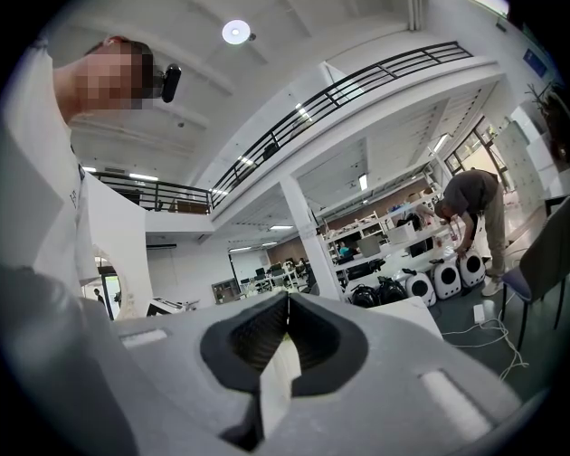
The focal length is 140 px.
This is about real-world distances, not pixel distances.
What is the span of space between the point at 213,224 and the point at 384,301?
12.204ft

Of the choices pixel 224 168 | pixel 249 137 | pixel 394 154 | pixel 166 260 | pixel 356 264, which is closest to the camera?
pixel 356 264

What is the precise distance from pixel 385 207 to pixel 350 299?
5308 millimetres

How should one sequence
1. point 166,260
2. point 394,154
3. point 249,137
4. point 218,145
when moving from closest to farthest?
1. point 394,154
2. point 166,260
3. point 218,145
4. point 249,137

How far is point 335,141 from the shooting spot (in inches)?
66.72

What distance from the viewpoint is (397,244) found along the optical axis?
4.857ft

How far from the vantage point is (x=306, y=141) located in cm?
186.1

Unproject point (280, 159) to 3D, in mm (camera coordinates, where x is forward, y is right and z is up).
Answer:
(2095, -67, 1118)

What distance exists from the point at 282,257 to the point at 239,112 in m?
5.384

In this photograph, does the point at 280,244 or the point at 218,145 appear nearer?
the point at 218,145

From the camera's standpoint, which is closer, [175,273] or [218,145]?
[175,273]

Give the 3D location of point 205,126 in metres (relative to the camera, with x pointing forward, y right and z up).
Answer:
(3.493, -2.600, 3.336)

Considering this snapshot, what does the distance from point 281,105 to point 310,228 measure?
4.568 metres

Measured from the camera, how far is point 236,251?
489.0cm

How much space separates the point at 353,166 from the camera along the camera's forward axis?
2851 mm

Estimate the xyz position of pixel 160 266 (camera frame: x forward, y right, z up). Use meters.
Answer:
(2.833, -3.303, -1.033)

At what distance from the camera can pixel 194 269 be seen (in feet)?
11.605

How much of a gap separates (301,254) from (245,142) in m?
5.053

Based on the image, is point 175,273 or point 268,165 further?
point 175,273

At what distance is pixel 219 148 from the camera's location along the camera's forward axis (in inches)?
143.24

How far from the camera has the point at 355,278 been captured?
2275 millimetres

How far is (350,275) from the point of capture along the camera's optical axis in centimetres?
230.6

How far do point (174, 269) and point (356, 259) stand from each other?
4.326 metres
